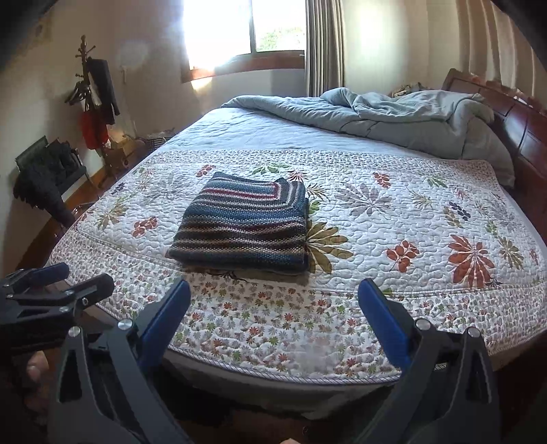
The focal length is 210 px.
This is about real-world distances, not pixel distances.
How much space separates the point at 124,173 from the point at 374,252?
2.567 m

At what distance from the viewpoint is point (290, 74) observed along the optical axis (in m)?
1.737

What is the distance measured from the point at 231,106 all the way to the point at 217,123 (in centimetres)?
43.0

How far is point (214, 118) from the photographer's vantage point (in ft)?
4.398

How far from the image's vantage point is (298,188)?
475 mm

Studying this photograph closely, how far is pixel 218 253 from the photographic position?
0.365 m

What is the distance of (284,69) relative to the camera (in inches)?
67.27

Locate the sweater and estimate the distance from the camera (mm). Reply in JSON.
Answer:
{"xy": [242, 225], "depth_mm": 388}

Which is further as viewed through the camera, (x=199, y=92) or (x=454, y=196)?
(x=199, y=92)

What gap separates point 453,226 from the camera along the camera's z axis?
0.421 m

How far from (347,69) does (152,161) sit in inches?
73.24

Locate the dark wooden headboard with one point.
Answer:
(512, 113)

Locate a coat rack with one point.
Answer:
(88, 96)

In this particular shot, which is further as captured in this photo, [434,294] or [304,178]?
[304,178]

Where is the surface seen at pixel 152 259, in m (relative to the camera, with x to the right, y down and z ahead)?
(-0.277, 0.077, 0.410)

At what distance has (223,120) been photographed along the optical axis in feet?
4.213

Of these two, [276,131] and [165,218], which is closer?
[165,218]

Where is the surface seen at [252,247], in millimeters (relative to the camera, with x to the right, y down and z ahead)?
(-40, 38, 359)

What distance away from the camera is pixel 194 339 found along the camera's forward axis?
0.284m

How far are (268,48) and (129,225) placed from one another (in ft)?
7.136
